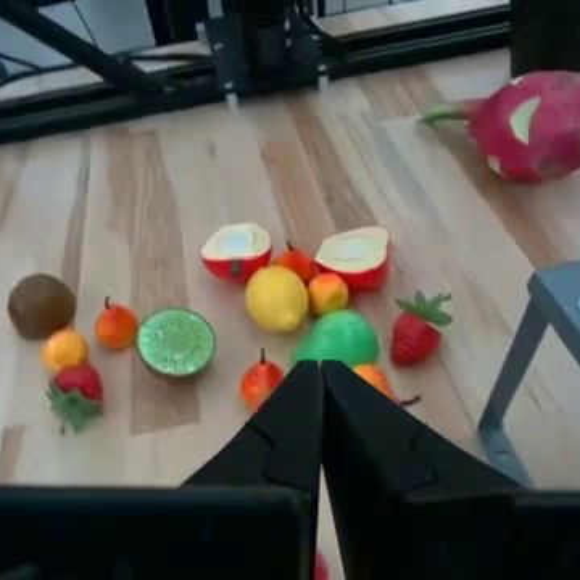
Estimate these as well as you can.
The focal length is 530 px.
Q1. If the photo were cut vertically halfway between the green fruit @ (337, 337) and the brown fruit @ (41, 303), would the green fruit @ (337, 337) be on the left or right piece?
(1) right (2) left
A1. (1)

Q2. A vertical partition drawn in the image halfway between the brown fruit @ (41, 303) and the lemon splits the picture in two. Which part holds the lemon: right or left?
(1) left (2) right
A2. (2)

